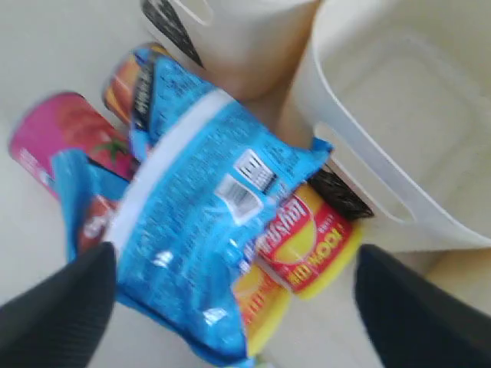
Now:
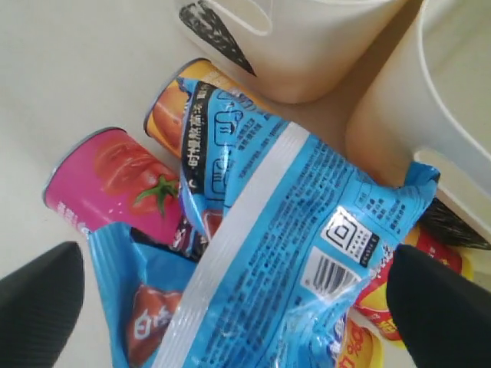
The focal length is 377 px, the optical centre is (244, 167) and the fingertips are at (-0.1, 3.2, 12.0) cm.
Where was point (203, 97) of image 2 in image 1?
[153, 60]
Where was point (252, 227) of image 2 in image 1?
[182, 149]
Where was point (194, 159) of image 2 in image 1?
[142, 106]
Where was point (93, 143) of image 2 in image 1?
[57, 101]
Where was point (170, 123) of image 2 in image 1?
[125, 92]
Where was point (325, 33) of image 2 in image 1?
[254, 26]
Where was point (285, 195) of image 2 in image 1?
[209, 133]
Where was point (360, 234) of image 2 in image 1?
[263, 172]
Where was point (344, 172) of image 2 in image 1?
[256, 128]
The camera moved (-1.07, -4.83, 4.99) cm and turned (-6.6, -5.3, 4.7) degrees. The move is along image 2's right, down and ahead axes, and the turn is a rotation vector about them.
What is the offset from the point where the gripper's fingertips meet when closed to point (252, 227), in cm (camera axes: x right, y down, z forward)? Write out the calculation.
Match in image 1: (182, 149)
Lens distortion: small
Without the rotation = (182, 149) rotated by (6.6, 5.3, -4.7) degrees = (214, 109)
Shift in y = 109 − 227 = -118 px
Pixels from centre = 109 − 167 = -58 px
Depth = (focal length × move down − pixels from centre × move ahead) ÷ shift = (377 × (-4.83) − (-58) × 4.99) ÷ (-118) = (-1820.91 − (-289.42)) ÷ (-118) = -1531.49 ÷ (-118) = 13.0 cm
Right of the camera = (x − centre x) × depth ÷ focal length = (252 − 244) × 13.0 ÷ 377 = 0.3 cm
Down from the camera = (y − centre y) × depth ÷ focal length = (227 − 167) × 13.0 ÷ 377 = 2.1 cm
Offset = (right, down, depth) − fingertips = (0.3, 2.1, 13.0) − (-0.1, 3.2, 12.0) = (0.4, -1.1, 1.0) cm
Between the fingers? maybe
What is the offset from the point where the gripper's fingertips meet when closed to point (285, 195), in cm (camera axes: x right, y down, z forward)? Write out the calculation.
Match in image 1: (209, 133)
Lens distortion: small
Without the rotation = (209, 133) rotated by (6.6, 5.3, -4.7) degrees = (239, 90)
Shift in y = 90 − 195 = -105 px
Pixels from centre = 90 − 167 = -77 px
Depth = (focal length × move down − pixels from centre × move ahead) ÷ shift = (377 × (-4.83) − (-77) × 4.99) ÷ (-105) = (-1820.91 − (-384.23)) ÷ (-105) = -1436.68 ÷ (-105) = 13.7 cm
Right of the camera = (x − centre x) × depth ÷ focal length = (285 − 244) × 13.7 ÷ 377 = 1.5 cm
Down from the camera = (y − centre y) × depth ÷ focal length = (195 − 167) × 13.7 ÷ 377 = 1.0 cm
Offset = (right, down, depth) − fingertips = (1.5, 1.0, 13.7) − (-0.1, 3.2, 12.0) = (1.6, -2.2, 1.7) cm
Between the fingers? no
